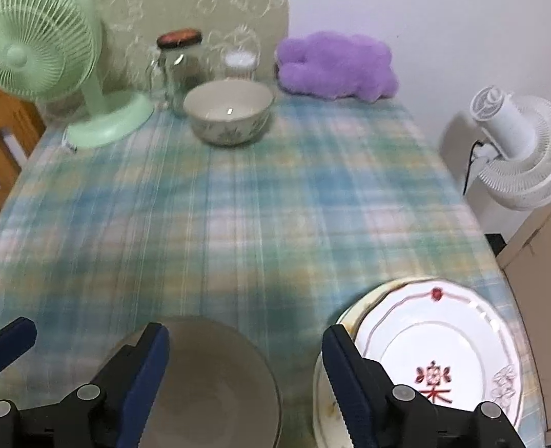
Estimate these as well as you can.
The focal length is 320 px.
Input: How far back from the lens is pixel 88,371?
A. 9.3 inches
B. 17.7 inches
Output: A
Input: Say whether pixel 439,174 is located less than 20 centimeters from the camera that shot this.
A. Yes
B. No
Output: B
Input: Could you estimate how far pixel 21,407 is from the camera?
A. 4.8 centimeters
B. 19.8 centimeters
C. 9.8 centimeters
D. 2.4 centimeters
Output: B
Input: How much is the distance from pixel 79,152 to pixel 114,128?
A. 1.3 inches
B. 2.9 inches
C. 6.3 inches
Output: B
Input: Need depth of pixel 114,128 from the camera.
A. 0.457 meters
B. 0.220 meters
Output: A
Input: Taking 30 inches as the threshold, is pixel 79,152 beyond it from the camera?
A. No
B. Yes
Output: A
